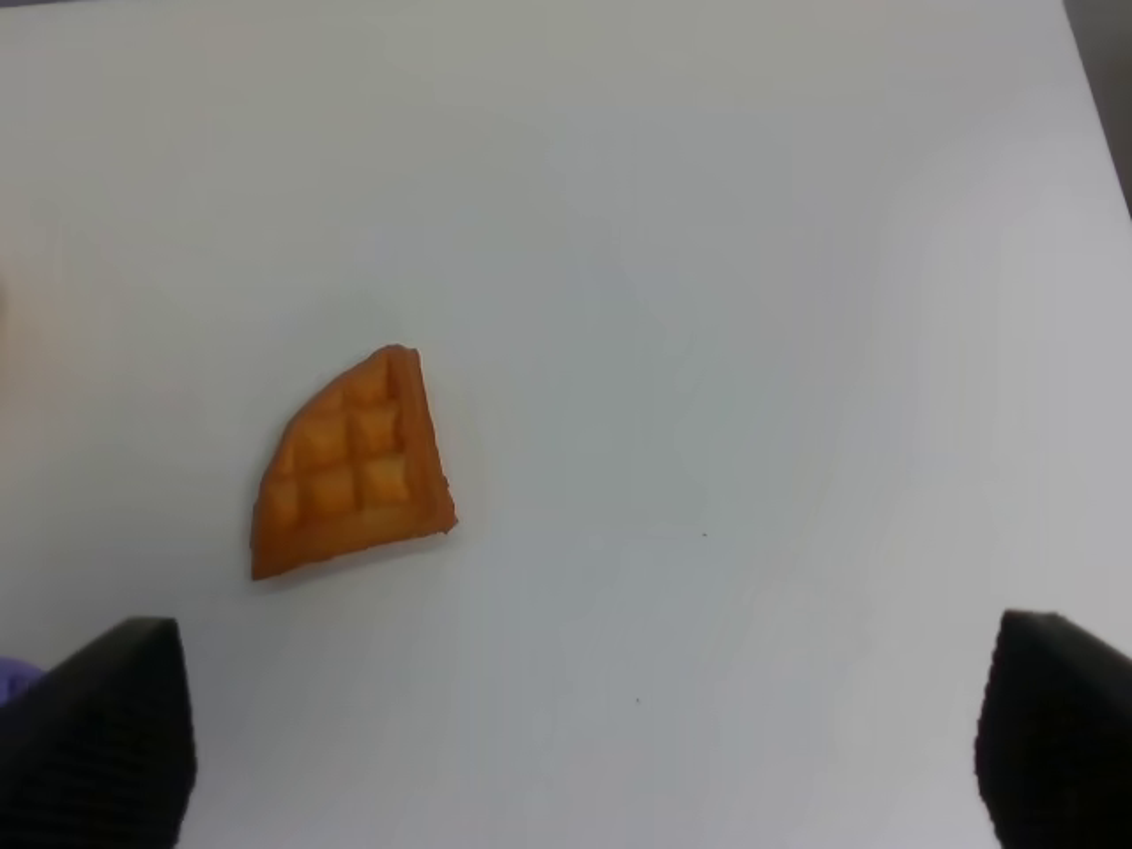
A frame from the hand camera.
### distance camera the waffle near (351, 467)
17.6 in

### Could a parallel gripper set to 1.9 in close around the waffle near (351, 467)? Reply YES or NO.
NO

